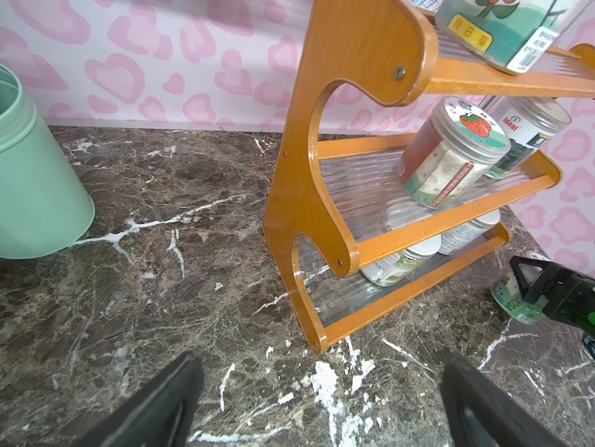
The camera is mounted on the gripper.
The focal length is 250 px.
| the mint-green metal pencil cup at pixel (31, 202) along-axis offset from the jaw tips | 15.8 centimeters |
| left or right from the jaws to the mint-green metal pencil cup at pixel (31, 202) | Left |
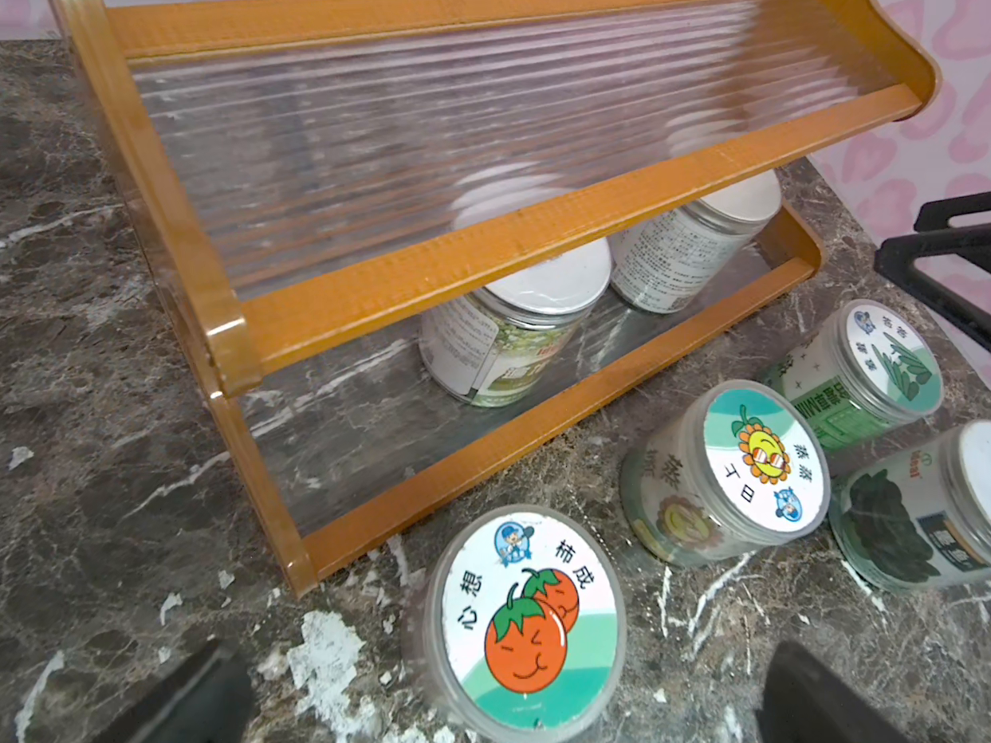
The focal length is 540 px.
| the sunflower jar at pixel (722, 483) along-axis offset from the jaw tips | 15.5 centimeters |
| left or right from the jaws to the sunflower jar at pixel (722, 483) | Right |
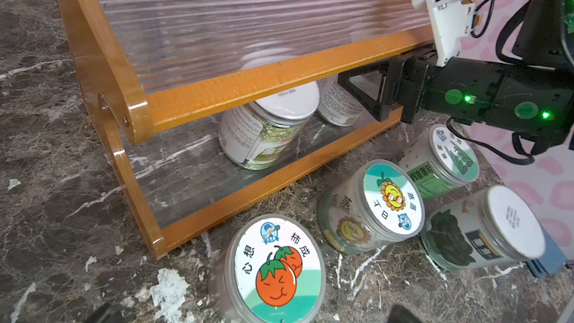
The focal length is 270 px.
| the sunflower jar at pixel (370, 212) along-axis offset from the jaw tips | 16.1 centimeters |
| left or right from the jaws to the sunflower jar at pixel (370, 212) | Right |
